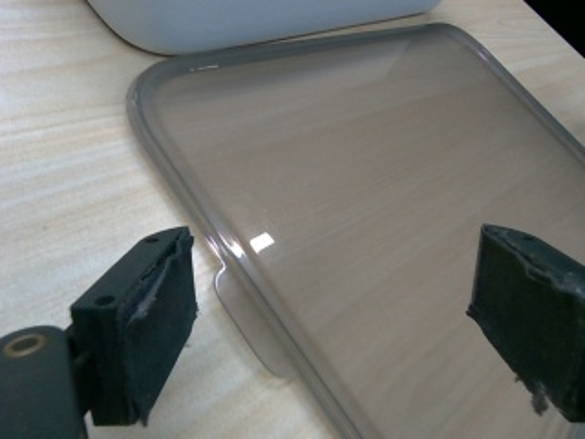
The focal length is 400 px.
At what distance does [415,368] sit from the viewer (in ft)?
0.52

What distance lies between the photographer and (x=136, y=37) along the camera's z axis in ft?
0.60

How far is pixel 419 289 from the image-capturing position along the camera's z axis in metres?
0.18

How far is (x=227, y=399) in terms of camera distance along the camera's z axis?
126 millimetres

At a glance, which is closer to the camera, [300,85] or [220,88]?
[220,88]

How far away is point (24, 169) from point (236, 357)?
3.85 inches

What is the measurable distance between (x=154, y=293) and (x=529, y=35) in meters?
0.53

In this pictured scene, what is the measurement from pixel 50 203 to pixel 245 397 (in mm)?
92

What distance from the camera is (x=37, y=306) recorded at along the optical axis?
0.12 metres

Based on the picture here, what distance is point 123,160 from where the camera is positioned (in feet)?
0.51

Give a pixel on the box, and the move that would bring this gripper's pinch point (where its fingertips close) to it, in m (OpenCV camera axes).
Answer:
(253, 21), offset (-0.034, -0.113, 0.098)

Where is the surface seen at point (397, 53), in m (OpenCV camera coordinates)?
(0.079, -0.124, 0.294)

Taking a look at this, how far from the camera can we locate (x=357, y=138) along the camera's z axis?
22.1 centimetres

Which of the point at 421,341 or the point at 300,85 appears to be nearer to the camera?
the point at 421,341

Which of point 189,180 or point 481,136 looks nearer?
point 189,180

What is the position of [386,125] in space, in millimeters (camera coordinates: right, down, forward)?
(57, -57, 240)

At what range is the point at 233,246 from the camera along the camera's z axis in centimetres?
15.6

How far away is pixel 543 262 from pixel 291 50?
0.20 metres
